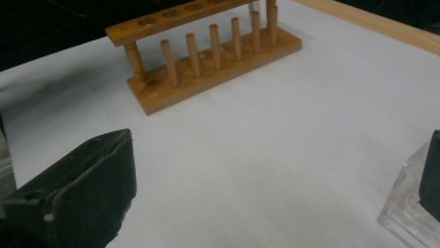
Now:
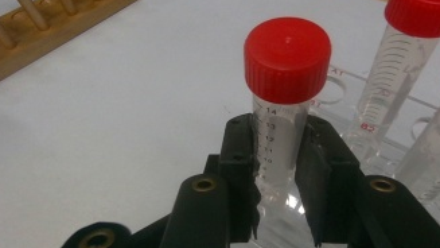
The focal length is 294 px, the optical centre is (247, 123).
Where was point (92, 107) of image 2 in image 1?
[268, 118]
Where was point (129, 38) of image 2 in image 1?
[293, 76]
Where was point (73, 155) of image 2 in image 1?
[258, 147]
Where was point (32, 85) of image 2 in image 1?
[227, 96]
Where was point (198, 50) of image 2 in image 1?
[346, 94]
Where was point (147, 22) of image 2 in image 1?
[305, 67]
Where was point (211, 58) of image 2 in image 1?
[357, 102]
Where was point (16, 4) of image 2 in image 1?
[212, 41]
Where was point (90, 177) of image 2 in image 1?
[270, 163]
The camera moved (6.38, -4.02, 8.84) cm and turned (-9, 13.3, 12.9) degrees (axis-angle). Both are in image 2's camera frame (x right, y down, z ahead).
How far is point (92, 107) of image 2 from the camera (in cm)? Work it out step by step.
In image 1: (268, 118)
Lens distortion: small
Without the rotation = (268, 118) rotated by (9, -13.3, -12.9) degrees = (193, 74)
Shift in x = 193 - 92 = 101 px
Pixels from centre = 193 - 247 = -54 px
Depth = (focal length * move right - pixels from centre * move ahead) / shift = (294 * 6.38 - (-54) * 8.84) / 101 = (1875.72 - (-477.36)) / 101 = 2353.08 / 101 = 23.3 cm
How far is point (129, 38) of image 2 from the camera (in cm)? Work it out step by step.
In image 1: (293, 76)
Lens distortion: small
Without the rotation = (293, 76) rotated by (9, -13.3, -12.9) degrees = (208, 26)
Shift in x = 208 - 129 = 79 px
Pixels from centre = 208 - 247 = -39 px
Depth = (focal length * move right - pixels from centre * move ahead) / shift = (294 * 6.38 - (-39) * 8.84) / 79 = (1875.72 - (-344.76)) / 79 = 2220.48 / 79 = 28.1 cm
